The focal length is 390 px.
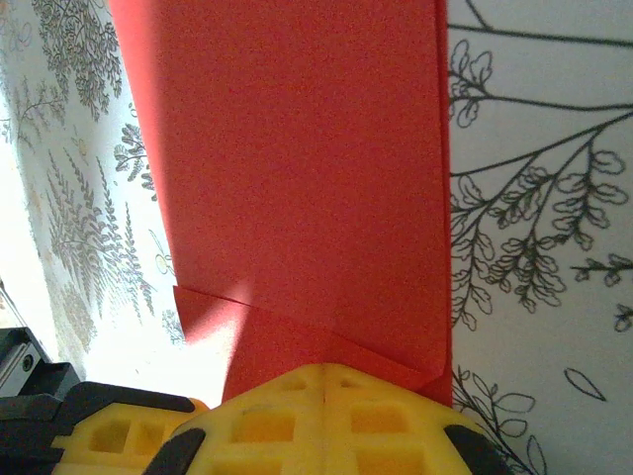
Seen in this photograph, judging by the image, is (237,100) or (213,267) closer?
(237,100)

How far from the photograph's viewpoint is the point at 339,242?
0.258 feet

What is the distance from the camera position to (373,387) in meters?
0.077

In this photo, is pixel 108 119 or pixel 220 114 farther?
pixel 108 119

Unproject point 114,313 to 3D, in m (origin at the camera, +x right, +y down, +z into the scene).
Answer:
(-0.109, 0.040, 0.204)

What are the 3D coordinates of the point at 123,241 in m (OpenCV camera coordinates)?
(-0.085, 0.002, 0.167)

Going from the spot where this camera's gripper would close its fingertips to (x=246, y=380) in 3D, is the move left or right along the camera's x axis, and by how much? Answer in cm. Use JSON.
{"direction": "left", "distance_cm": 2.4}

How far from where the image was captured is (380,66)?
2.44 inches

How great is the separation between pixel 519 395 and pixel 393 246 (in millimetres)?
32

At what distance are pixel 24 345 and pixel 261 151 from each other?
0.125 m

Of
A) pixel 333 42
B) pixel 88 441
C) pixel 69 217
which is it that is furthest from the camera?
pixel 69 217

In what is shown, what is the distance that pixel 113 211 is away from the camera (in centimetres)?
16.5

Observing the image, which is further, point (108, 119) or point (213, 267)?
point (108, 119)

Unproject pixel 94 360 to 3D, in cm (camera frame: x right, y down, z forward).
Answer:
(-15.8, 8.7, 26.8)

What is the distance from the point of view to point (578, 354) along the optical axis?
55 mm

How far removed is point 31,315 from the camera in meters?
0.423

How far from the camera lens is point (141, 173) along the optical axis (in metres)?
0.136

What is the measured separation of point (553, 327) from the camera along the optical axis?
0.183 feet

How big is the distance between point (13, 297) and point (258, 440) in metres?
0.569

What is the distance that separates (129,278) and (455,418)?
15.4 cm

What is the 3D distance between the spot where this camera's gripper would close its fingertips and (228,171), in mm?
58

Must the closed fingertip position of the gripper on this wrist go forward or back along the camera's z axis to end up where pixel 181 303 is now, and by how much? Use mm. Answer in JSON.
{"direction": "forward", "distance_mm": 45}

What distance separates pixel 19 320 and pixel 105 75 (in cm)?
52.5

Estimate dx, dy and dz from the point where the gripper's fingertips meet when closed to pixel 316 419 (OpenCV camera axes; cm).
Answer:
(-0.2, -0.4, -2.7)

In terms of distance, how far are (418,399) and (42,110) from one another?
228 millimetres

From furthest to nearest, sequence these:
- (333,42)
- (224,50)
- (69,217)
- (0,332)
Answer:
(69,217), (0,332), (224,50), (333,42)

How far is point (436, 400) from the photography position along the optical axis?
73mm
